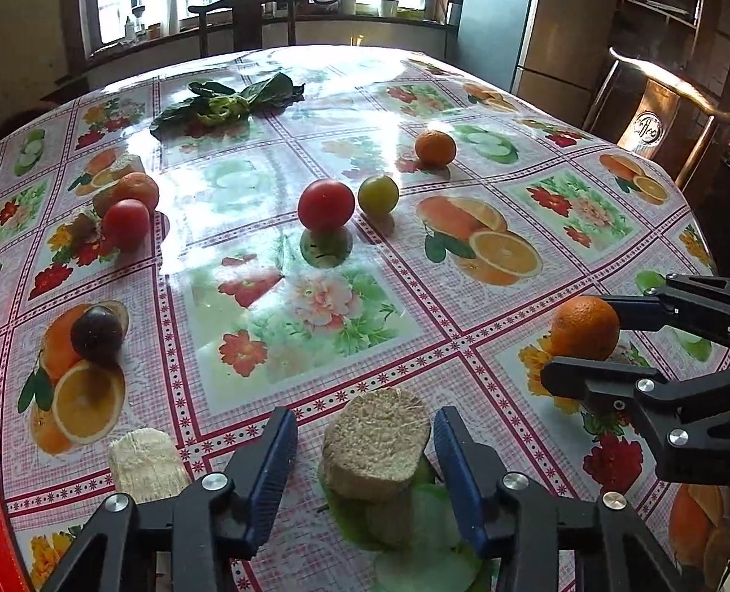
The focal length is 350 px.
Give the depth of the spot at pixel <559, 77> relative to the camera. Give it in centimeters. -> About 113.8 cm.
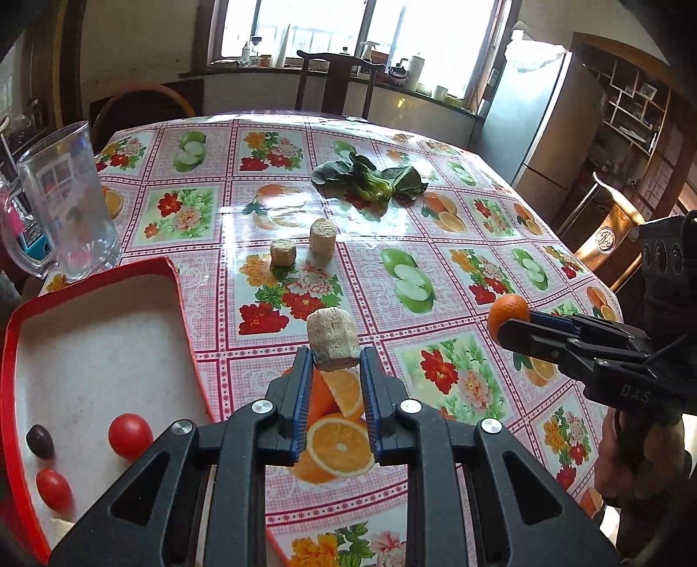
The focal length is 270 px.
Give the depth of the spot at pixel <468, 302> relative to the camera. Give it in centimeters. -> About 27.1 cm.
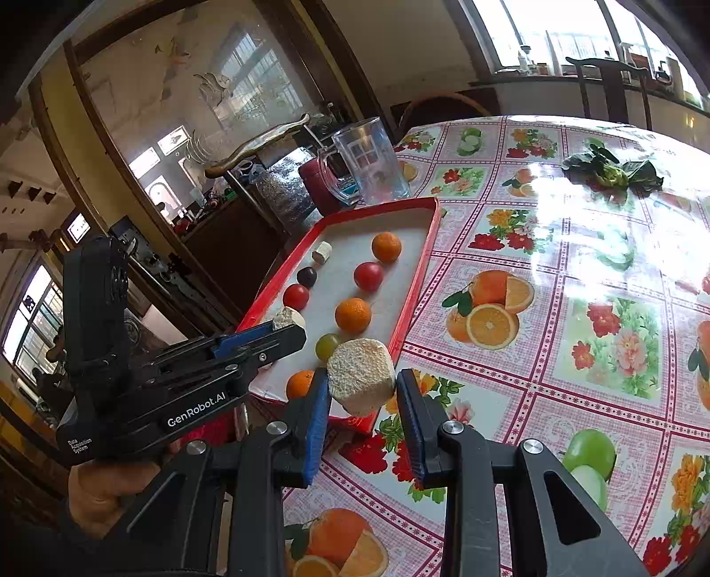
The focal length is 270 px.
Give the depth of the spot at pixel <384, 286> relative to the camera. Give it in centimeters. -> About 29.8 cm.
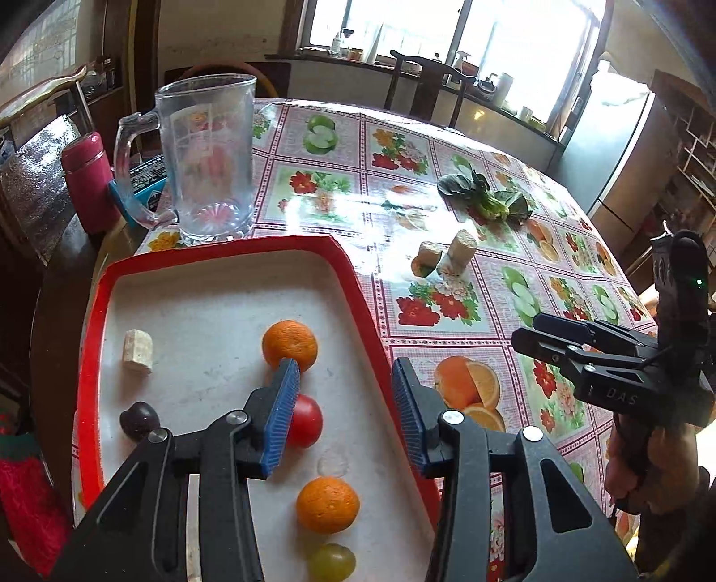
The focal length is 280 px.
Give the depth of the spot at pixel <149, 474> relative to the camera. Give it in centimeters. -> About 4.7 cm.
